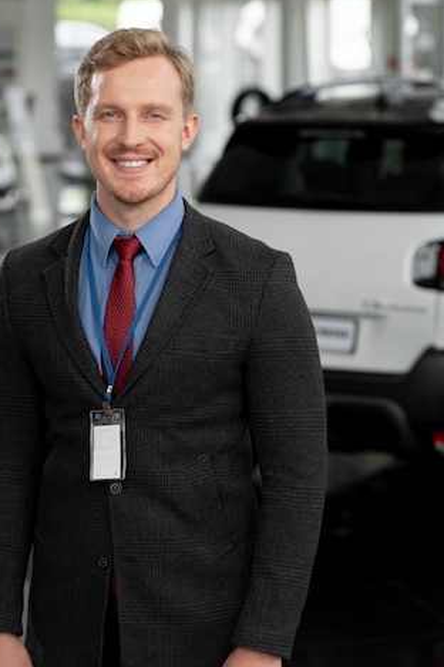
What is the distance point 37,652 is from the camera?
3259 mm

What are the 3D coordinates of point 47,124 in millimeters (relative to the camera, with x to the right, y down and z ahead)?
(-3477, -4172, 41178)

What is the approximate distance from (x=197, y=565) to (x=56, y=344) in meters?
0.40

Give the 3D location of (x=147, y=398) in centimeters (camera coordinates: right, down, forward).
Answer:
(-11, 10, 307)

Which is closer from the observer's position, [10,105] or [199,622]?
[199,622]

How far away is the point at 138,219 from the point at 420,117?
5609mm

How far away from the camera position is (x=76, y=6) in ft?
167

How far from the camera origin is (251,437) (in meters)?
3.23

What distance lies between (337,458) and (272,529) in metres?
6.71

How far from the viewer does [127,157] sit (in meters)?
3.06

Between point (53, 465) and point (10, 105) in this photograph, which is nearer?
point (53, 465)

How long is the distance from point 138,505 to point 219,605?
0.20 meters

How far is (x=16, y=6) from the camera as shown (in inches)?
1580

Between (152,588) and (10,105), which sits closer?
(152,588)

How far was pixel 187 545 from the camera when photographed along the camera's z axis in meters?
3.11

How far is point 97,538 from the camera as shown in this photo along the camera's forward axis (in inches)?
122

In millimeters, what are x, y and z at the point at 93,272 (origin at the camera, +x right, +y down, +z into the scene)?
(-200, -95, 3206)

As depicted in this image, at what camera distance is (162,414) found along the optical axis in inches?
121

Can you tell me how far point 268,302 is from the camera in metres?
3.09

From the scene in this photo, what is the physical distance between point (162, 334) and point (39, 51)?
37813 millimetres

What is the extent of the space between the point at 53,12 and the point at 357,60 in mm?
5980
